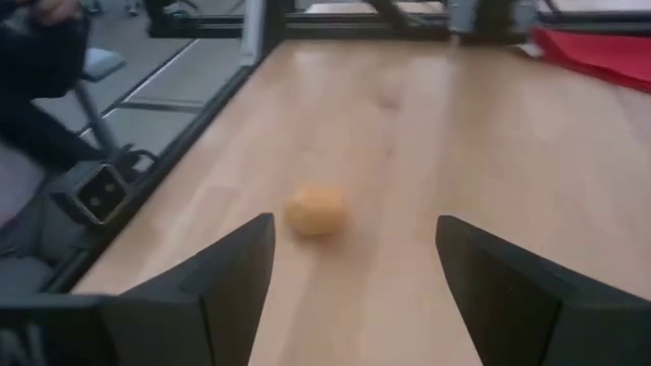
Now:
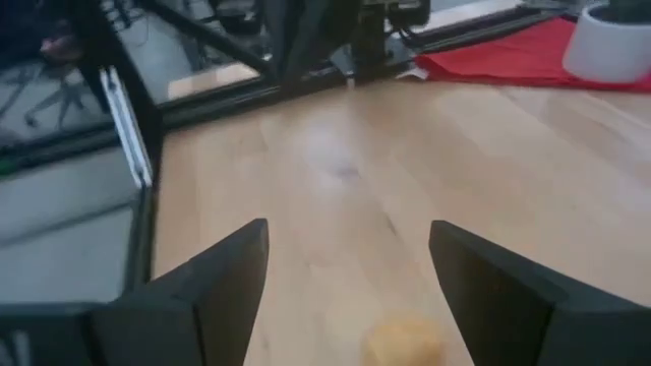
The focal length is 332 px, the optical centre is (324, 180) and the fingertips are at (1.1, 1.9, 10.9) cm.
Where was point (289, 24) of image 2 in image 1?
out of view
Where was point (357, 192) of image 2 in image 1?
[385, 123]
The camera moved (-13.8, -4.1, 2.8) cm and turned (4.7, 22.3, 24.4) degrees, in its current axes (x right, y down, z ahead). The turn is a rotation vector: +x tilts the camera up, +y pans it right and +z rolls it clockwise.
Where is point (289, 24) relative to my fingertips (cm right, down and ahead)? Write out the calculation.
In image 1: out of view, so can't triangulate
Estimated depth ≈ 23.5 cm
Right of the camera = (x - centre x) * depth / focal length = (289 - 324) * 23.5 / 332 = -2.5 cm
Down from the camera = (y - centre y) * depth / focal length = (24 - 180) * 23.5 / 332 = -11.0 cm
From the fingertips = (right, down, depth) - fingertips = (-2.5, -11.0, 23.5) - (1.1, 1.9, 10.9) = (-3.6, -12.9, 12.6) cm
Between the fingers? no
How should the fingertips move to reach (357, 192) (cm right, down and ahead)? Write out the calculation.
In image 1: (385, 123)
Lens distortion: small
With the camera's turn undone = (385, 123) rotated by (-4.7, -22.3, -24.4) degrees = (234, 157)
Parallax in x = 234 - 357 = -123 px
Pixels from centre = 234 - 324 = -90 px
Depth = (focal length * move right - pixels from centre * move ahead) / parallax = (332 * (-13.8) - (-90) * 2.8) / (-123) = (-4581.6 - (-252)) / (-123) = -4329.6 / (-123) = 35.2 cm
Right of the camera = (x - centre x) * depth / focal length = (357 - 324) * 35.2 / 332 = 3.5 cm
Down from the camera = (y - centre y) * depth / focal length = (192 - 180) * 35.2 / 332 = 1.3 cm
From the fingertips = (right, down, depth) - fingertips = (3.5, 1.3, 35.2) - (1.1, 1.9, 10.9) = (2.4, -0.6, 24.3) cm
Between the fingers? no
